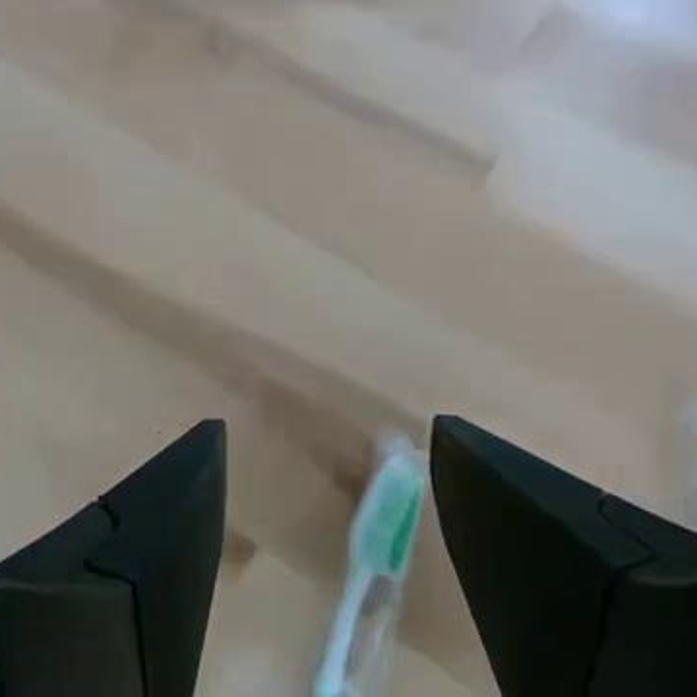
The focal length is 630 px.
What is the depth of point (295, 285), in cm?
20.5
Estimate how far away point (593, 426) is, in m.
0.188
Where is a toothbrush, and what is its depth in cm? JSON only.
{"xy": [390, 510], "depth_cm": 17.7}
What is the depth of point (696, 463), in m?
0.183
